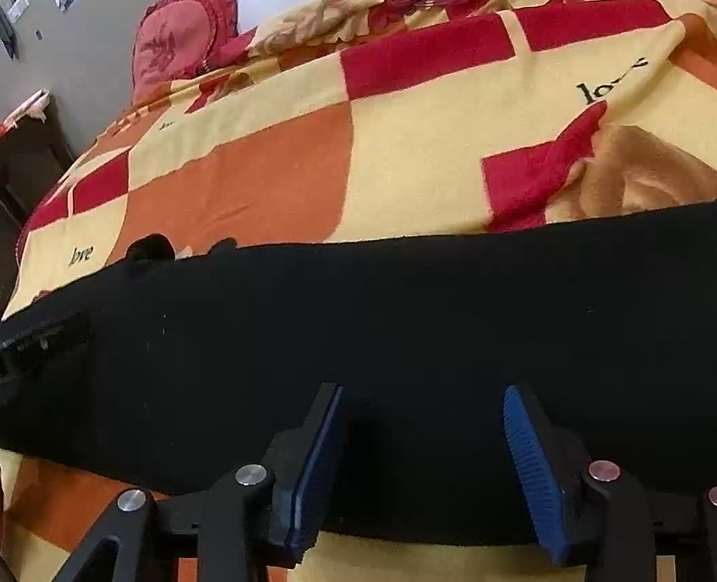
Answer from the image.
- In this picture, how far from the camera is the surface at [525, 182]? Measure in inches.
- 7.3in
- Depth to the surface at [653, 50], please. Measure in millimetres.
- 191mm
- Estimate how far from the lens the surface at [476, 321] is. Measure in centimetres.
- 13.1cm
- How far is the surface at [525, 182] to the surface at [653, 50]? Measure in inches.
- 6.0in
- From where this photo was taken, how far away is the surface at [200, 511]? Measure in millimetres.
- 73mm
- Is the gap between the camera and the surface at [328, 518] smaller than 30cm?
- Yep
